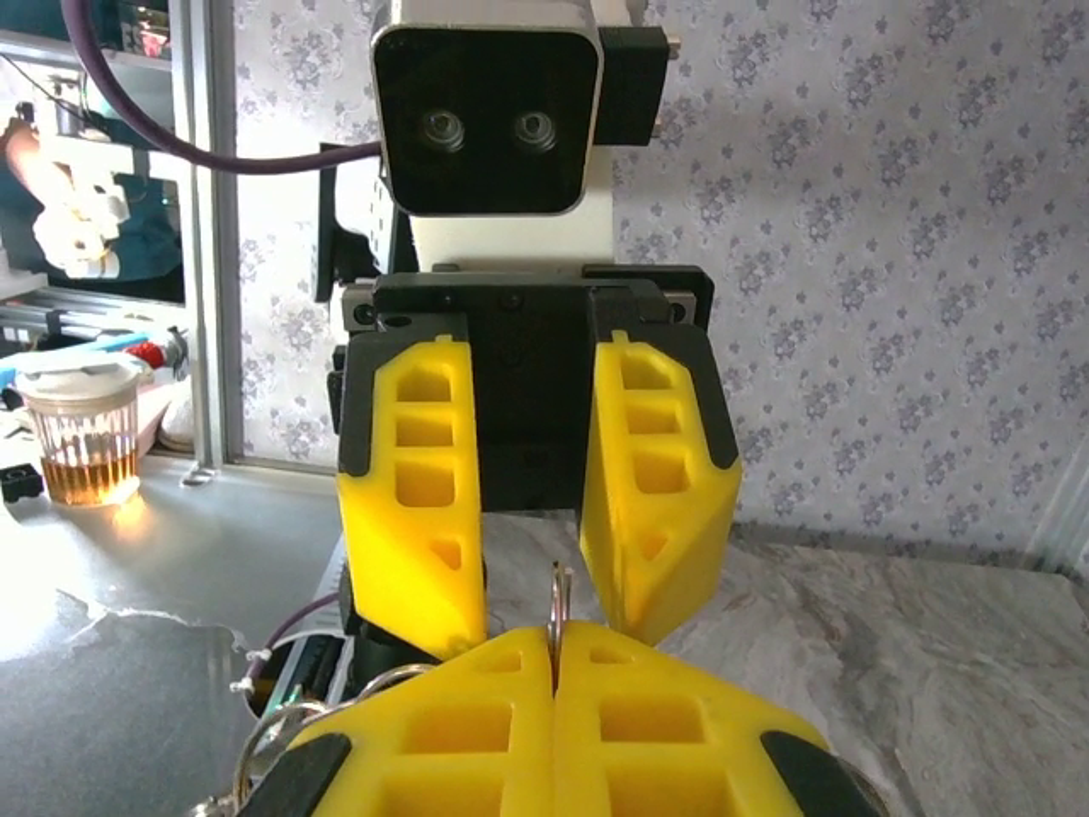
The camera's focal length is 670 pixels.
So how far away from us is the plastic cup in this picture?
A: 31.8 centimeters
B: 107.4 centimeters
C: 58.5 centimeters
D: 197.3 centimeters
C
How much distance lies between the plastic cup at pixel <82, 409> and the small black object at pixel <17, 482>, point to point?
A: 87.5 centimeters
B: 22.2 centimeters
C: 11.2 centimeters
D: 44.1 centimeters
C
